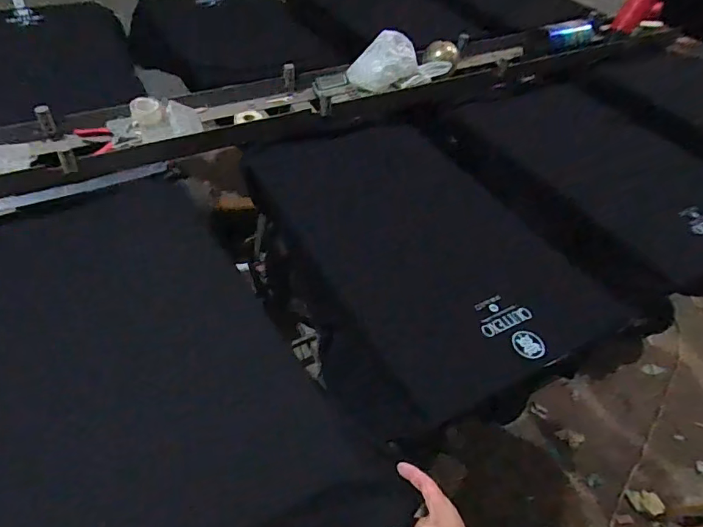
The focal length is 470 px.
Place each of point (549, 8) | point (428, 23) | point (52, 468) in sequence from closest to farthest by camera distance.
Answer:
point (52, 468), point (549, 8), point (428, 23)

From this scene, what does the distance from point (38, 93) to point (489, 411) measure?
161.5 centimetres

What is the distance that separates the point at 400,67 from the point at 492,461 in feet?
3.97

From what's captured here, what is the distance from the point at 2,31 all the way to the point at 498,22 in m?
1.69

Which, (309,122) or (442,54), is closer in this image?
(309,122)

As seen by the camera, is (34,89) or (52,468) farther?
(34,89)

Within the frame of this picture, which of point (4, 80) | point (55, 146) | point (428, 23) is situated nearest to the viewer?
point (55, 146)

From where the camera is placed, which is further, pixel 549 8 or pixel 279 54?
pixel 549 8

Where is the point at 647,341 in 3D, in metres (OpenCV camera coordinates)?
(1.027, 0.274, 1.755)

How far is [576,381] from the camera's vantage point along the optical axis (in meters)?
1.81

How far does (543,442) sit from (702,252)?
0.80 m

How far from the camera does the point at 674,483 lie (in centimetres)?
157.4

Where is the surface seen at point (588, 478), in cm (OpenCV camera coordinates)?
(72.7, 66.8, 153.6)

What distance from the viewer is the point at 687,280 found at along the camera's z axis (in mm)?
1108

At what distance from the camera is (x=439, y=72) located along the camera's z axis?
3.987 ft

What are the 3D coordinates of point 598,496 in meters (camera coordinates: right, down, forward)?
(0.745, 0.710, 1.512)

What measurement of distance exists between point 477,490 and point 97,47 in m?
1.78

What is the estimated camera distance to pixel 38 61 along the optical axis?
119.5cm

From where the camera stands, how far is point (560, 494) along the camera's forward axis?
4.789 ft

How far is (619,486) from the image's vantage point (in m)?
1.57

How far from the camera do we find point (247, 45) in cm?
129.5

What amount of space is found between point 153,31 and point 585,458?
74.63 inches

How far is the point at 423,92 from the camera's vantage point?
1.16 metres
